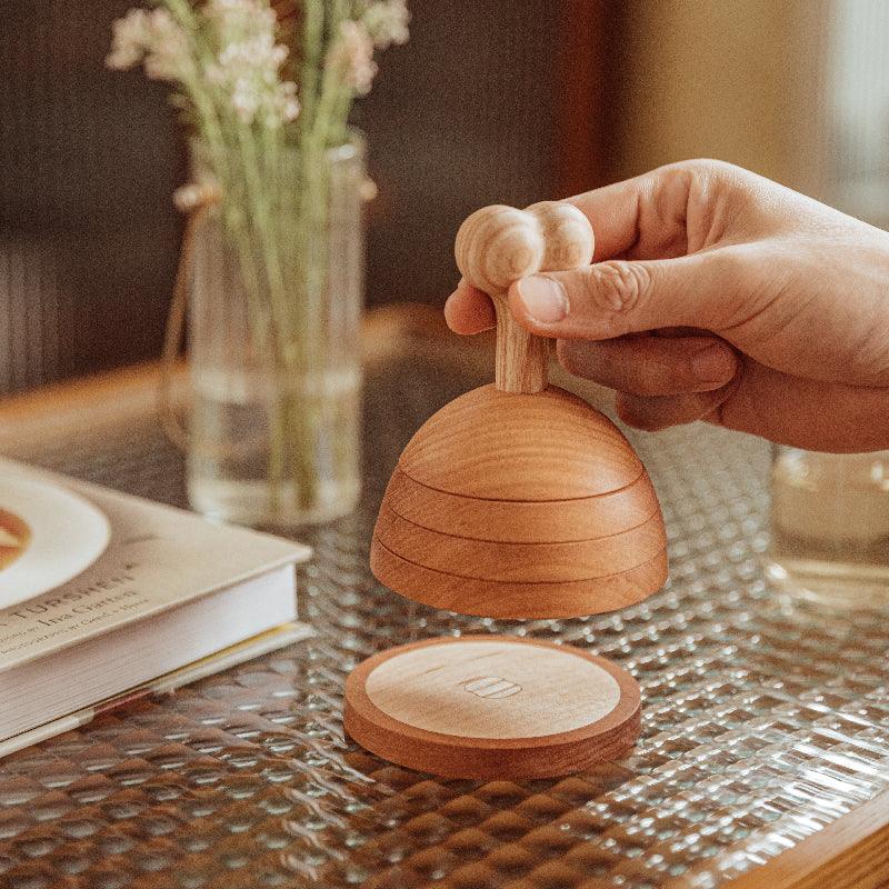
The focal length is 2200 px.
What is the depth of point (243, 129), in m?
0.879
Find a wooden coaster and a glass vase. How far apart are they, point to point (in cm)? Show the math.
Wooden coaster: pixel (491, 707), depth ≈ 68.9 cm
Glass vase: pixel (277, 343), depth ≈ 90.1 cm
Difference in the image plane ≈ 14.9 cm
Depth difference = 90.1 - 68.9 = 21.2 cm
Distance = √(difference in the image plane² + depth difference²) = √(14.9² + 21.2²) = 25.9 cm
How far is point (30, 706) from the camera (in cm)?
68.7
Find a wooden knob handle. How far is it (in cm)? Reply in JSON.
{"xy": [515, 259], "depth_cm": 64.8}
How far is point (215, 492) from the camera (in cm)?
91.8
